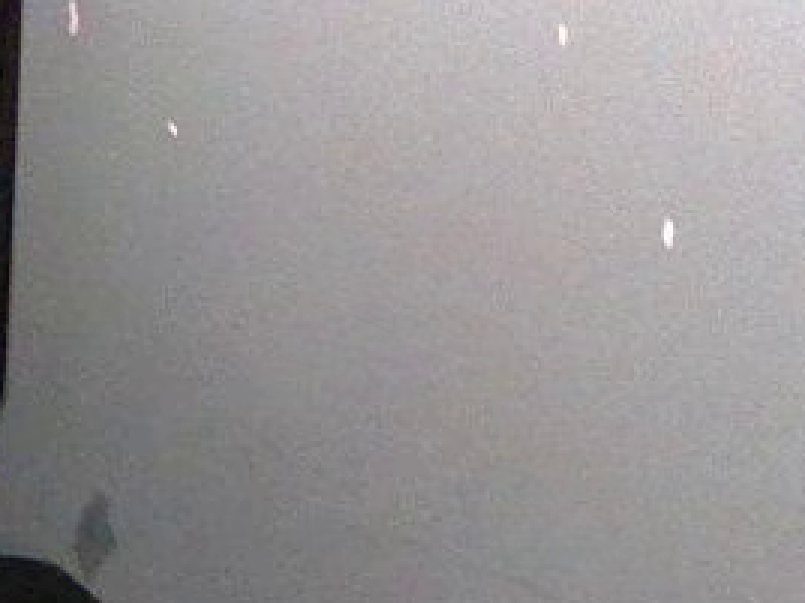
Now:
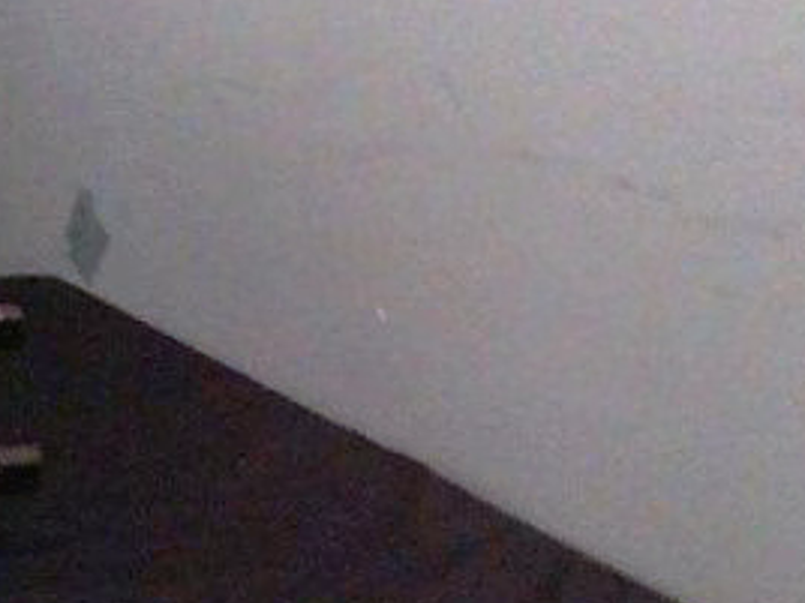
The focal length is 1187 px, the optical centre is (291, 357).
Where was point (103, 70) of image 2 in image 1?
[143, 395]
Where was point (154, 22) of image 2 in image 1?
[200, 368]
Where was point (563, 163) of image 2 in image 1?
[558, 600]
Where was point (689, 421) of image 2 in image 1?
out of view
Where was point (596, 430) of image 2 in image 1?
out of view
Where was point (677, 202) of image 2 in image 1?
out of view
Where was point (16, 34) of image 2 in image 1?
[67, 340]
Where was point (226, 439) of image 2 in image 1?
out of view
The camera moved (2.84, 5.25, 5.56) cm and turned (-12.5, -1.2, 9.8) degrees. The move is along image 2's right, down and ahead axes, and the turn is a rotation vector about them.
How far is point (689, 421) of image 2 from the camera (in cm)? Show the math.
Match in image 1: out of view, so can't triangulate
Depth ~ 49.4 cm
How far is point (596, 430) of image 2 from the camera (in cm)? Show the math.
Match in image 1: out of view, so can't triangulate
Depth ~ 53.8 cm
